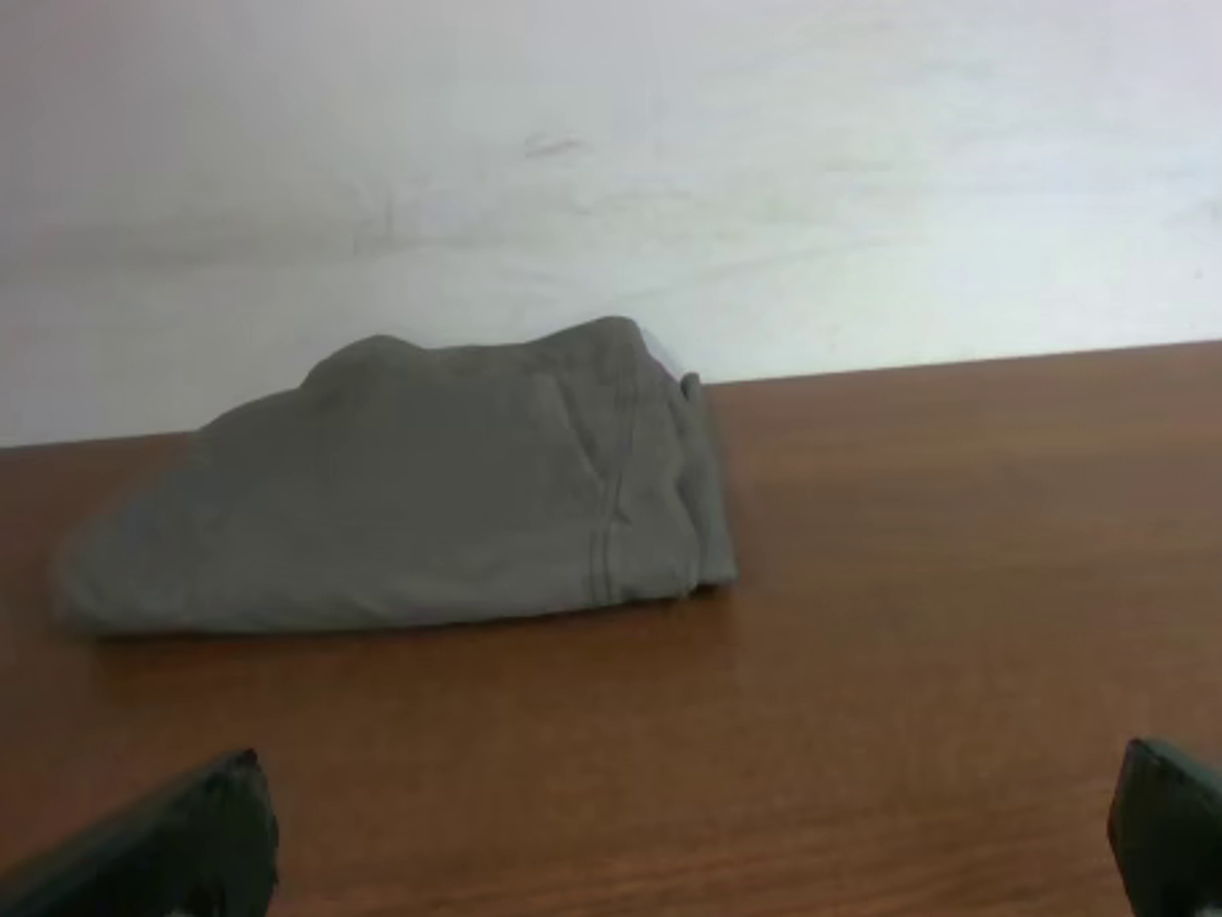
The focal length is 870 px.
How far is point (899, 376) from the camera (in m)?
0.630
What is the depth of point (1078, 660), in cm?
36.3
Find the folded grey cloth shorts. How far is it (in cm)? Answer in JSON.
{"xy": [416, 483], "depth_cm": 46.2}
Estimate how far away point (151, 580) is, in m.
0.400
